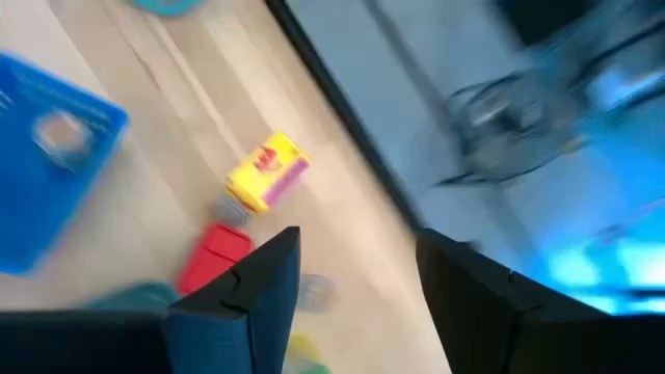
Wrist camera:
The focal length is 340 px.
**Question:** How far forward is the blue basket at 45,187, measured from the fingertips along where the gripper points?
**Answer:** Roughly 193 millimetres ahead of the tips.

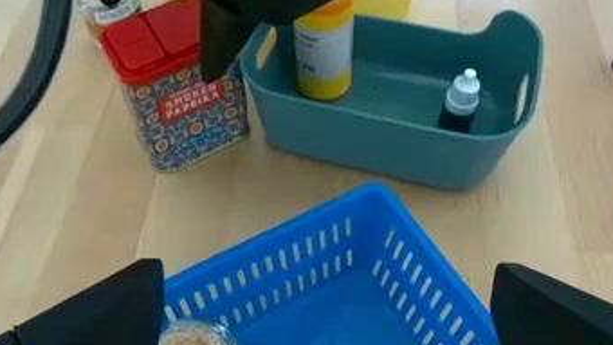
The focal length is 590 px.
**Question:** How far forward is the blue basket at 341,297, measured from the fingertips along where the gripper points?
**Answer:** Roughly 161 millimetres ahead of the tips.

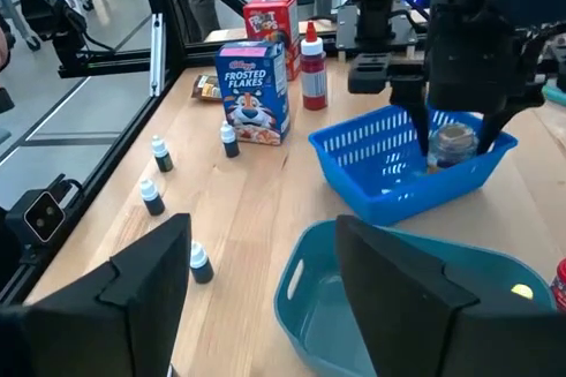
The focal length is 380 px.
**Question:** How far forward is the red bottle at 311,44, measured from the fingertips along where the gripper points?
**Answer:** Roughly 404 millimetres ahead of the tips.

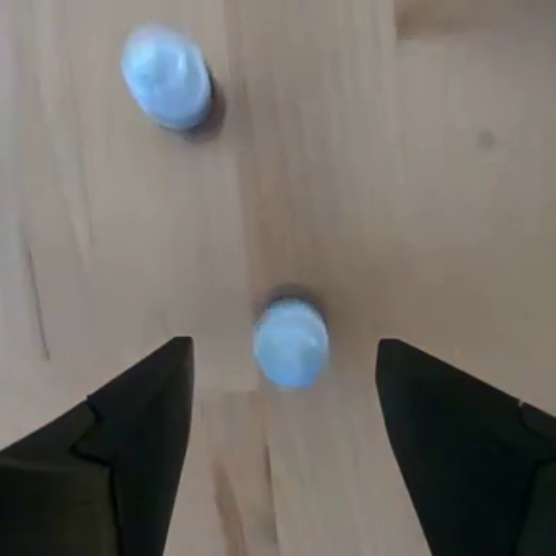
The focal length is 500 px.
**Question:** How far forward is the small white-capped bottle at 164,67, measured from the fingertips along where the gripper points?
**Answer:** Roughly 17 millimetres ahead of the tips.

